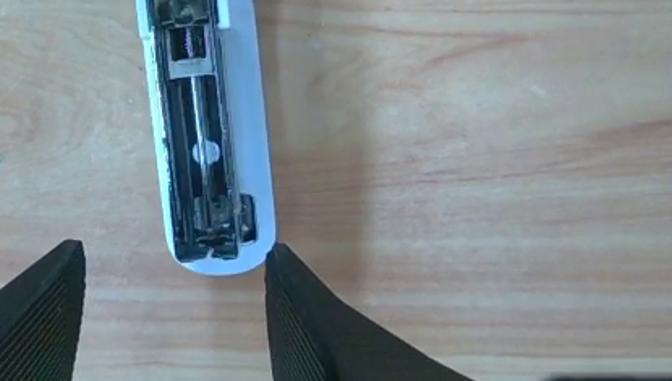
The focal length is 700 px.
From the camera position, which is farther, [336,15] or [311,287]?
[336,15]

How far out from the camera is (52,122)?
7.36 inches

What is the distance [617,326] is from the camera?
19.6 centimetres

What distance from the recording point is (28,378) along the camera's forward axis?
91 millimetres

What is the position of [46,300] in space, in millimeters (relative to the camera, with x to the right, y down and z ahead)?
(-44, 17, 101)

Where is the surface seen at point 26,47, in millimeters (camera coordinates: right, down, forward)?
(-87, -40, 183)

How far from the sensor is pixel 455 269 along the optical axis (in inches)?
7.62

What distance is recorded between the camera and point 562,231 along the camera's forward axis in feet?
0.63

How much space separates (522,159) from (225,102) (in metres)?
0.08

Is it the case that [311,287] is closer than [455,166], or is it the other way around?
[311,287]

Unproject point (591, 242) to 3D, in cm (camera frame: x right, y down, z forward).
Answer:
(6.3, 1.3, 19.2)

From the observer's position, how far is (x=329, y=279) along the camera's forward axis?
0.19 metres

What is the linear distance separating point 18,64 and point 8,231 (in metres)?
0.05

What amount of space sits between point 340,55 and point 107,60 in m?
0.06

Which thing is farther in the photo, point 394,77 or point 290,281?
point 394,77

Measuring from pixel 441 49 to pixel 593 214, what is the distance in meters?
0.06

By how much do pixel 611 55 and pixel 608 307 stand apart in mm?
64

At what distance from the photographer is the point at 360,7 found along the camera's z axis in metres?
0.18

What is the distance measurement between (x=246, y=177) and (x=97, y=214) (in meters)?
0.05

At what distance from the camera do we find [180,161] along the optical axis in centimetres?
16.6

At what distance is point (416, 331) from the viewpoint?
0.644ft
